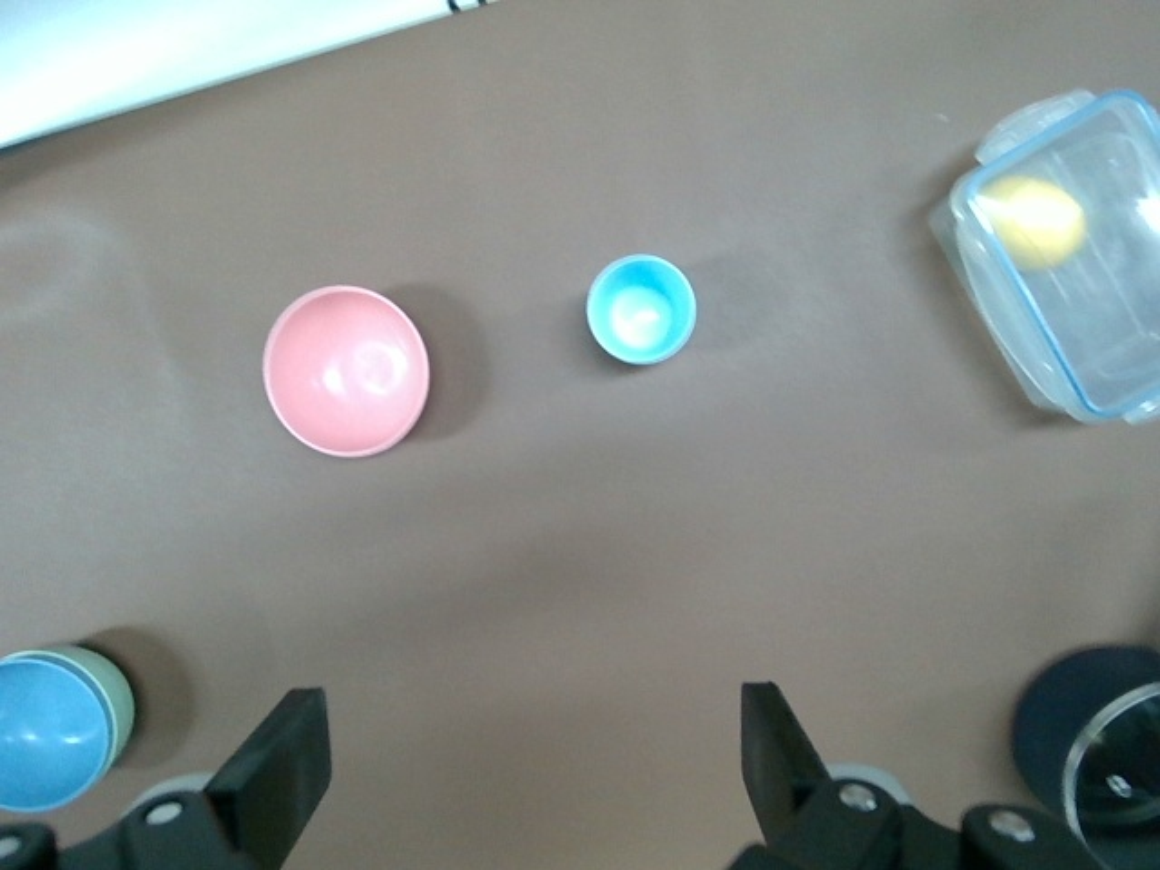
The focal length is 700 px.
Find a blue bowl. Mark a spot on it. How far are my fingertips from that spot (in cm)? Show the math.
Where the fingertips would meet: pixel (538, 693), depth ≈ 16.4 cm
Blue bowl: pixel (55, 720), depth ≈ 60.9 cm
Ahead = object depth − fingertip depth = 60.9 − 16.4 = 44.5 cm
Right of the fingertips ≈ -45.2 cm
Down from the fingertips ≈ 18.8 cm
Total distance = √(ahead² + right² + down²) = √(44.5² + (-45.2)² + 18.8²) = 66.2 cm
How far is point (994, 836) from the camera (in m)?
0.094
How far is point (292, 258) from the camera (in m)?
0.605
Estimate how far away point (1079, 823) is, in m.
0.517
